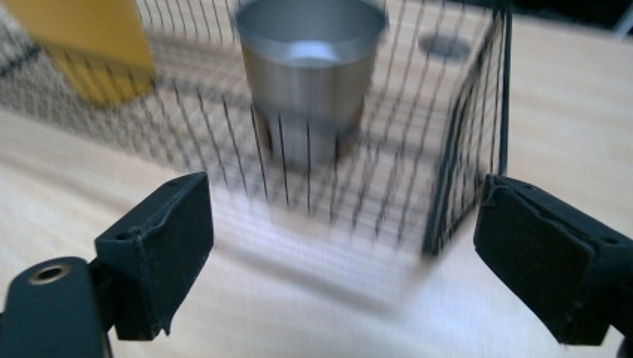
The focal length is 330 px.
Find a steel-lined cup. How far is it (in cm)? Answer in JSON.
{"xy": [303, 103], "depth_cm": 17.9}
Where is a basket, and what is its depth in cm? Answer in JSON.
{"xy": [396, 193], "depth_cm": 20.5}
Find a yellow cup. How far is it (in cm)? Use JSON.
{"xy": [87, 32], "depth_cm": 19.8}
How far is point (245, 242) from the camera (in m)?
0.18
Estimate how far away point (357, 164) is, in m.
0.22
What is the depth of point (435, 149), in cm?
22.7
